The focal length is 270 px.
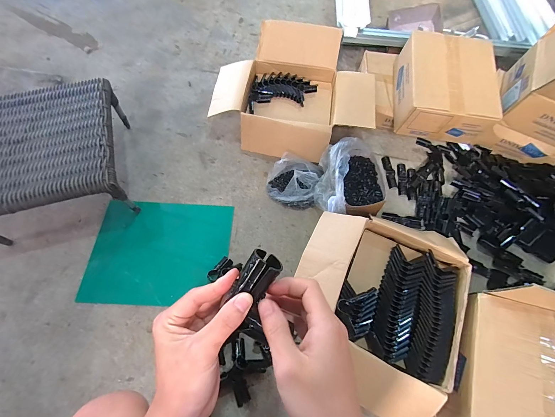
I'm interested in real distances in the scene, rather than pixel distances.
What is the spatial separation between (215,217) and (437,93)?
791mm

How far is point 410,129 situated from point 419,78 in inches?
5.99

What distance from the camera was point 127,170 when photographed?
3.045 feet

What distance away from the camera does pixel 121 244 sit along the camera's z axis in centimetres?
81.0

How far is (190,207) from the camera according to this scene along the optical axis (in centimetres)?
86.9

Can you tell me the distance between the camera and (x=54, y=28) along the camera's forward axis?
1.230 m

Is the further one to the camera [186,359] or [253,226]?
[253,226]

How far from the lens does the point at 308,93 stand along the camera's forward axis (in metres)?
1.000

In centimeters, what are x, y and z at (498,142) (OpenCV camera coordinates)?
(78.6, -23.5, 95.6)

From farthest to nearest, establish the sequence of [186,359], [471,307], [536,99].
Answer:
[536,99]
[471,307]
[186,359]

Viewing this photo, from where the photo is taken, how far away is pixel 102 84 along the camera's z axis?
0.827m

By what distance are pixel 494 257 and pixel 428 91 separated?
0.546m

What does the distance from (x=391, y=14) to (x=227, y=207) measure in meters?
1.131

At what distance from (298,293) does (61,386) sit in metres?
0.766

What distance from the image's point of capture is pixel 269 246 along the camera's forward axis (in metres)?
0.829

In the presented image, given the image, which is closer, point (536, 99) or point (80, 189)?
point (80, 189)

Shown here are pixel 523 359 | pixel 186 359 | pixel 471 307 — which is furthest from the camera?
pixel 471 307

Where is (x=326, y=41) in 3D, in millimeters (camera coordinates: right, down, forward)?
(173, -594, 957)

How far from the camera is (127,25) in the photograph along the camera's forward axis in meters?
1.273

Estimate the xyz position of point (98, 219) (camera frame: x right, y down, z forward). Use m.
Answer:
(-0.567, 0.035, 0.849)

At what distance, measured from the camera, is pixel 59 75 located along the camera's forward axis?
3.583 feet

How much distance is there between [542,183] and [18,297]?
63.55 inches

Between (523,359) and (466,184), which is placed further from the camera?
(466,184)
